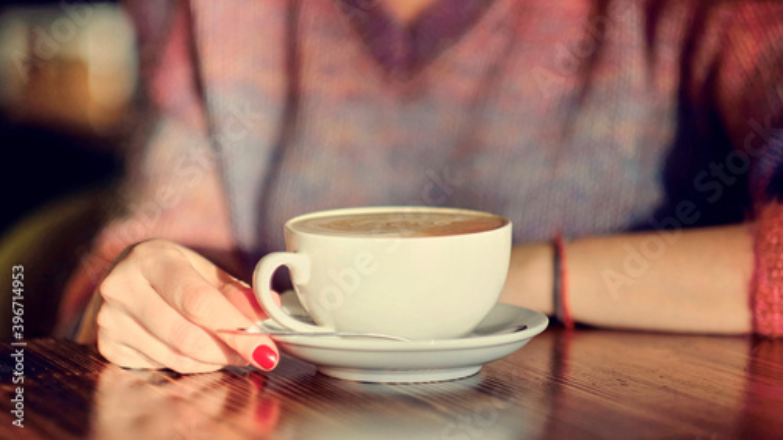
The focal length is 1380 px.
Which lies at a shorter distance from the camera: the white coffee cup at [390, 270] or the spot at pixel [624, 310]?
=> white coffee cup at [390, 270]
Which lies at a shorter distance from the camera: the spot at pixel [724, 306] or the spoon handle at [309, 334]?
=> spoon handle at [309, 334]
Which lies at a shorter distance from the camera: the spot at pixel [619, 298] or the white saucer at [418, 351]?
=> white saucer at [418, 351]
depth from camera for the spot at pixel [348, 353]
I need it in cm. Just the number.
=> 72
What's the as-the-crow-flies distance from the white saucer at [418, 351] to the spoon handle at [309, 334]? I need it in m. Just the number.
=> 0.07
